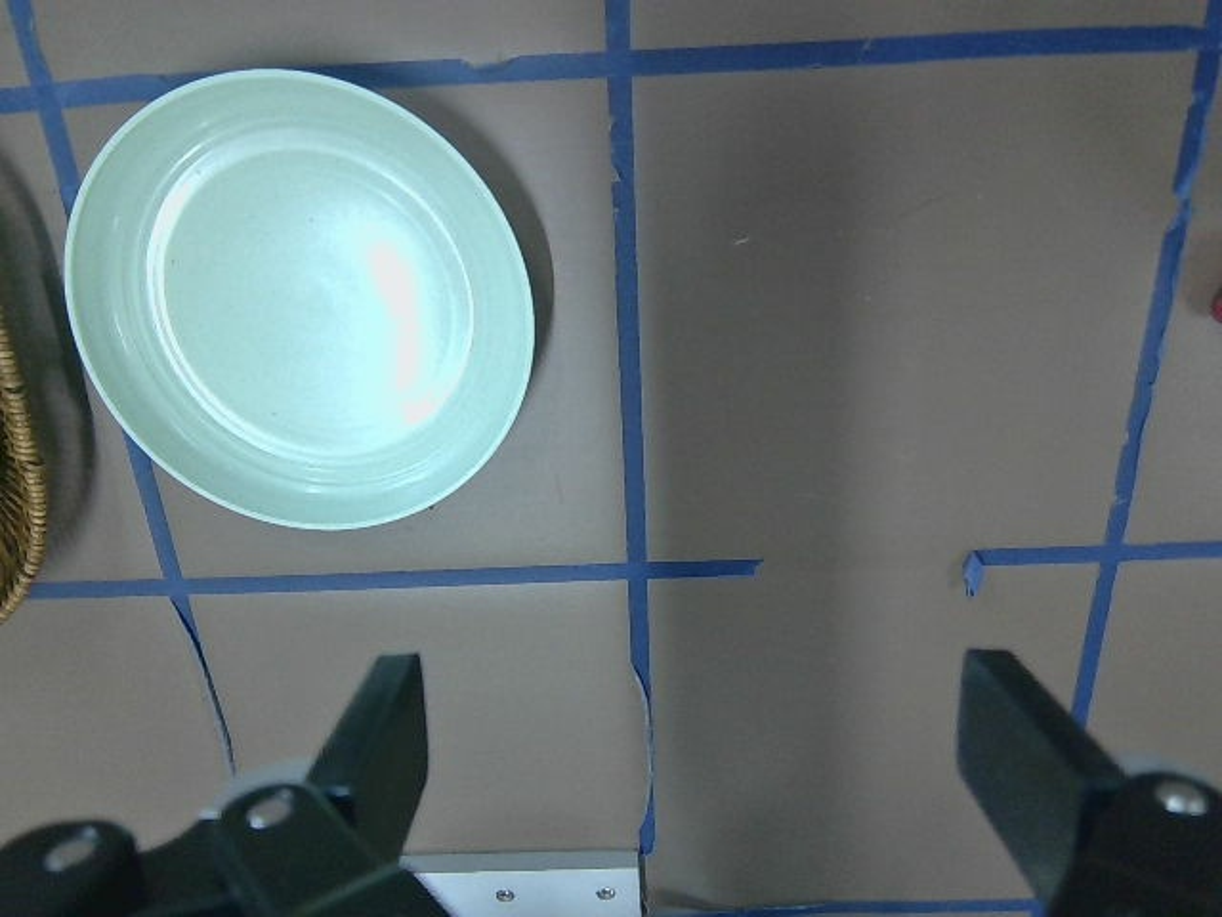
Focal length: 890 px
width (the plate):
0.196 m
